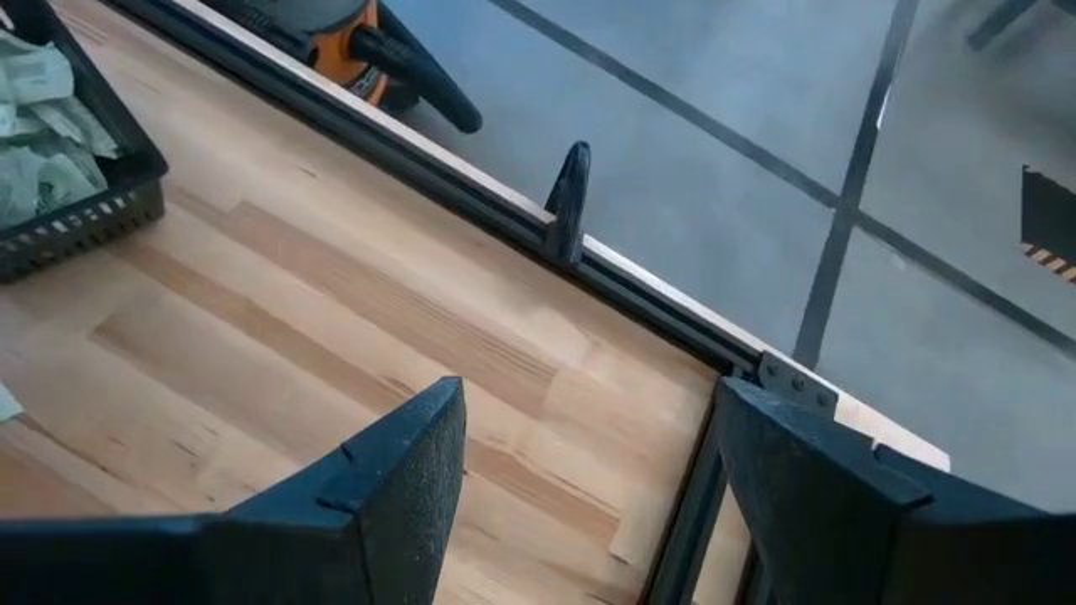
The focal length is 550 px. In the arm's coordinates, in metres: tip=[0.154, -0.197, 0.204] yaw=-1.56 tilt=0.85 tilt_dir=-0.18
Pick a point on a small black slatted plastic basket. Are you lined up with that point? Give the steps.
Small black slatted plastic basket: pixel (79, 226)
Going straight down, the gripper lands at: (480, 513)
Gap right in the picture: about -0.217 m
Gap up in the picture: about 0.124 m
Picture right, in the arm's axes = (cos(yaw), sin(yaw)) = (cos(-1.56), sin(-1.56)) = (0.011, -1.000)
Picture up, in the arm's axes = (-sin(yaw), cos(yaw)) = (1.000, 0.011)
Move = gap right * picture right + gap up * picture up = -0.217 * (0.011, -1.000) + 0.124 * (1.000, 0.011) = (0.122, 0.218) m
Target = tip + move = (0.154, -0.197) + (0.122, 0.218) = (0.276, 0.021) m
Length of the move = sqrt(0.122^2 + 0.218^2) = 0.250 m
Lined up (within 0.02 m)? 0.250 >= 0.02, so no
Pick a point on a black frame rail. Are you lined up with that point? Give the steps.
Black frame rail: pixel (550, 242)
Going straight down, the gripper lands at: (480, 513)
Gap right in the picture: about 0.034 m
Gap up in the picture: about 0.168 m
Picture right, in the arm's axes = (cos(yaw), sin(yaw)) = (cos(-1.56), sin(-1.56)) = (0.011, -1.000)
Picture up, in the arm's axes = (-sin(yaw), cos(yaw)) = (1.000, 0.011)
Move = gap right * picture right + gap up * picture up = 0.034 * (0.011, -1.000) + 0.168 * (1.000, 0.011) = (0.168, -0.032) m
Target = tip + move = (0.154, -0.197) + (0.168, -0.032) = (0.322, -0.229) m
Length of the move = sqrt(0.168^2 + (-0.032)^2) = 0.171 m
Lined up (within 0.02 m)? 0.171 >= 0.02, so no
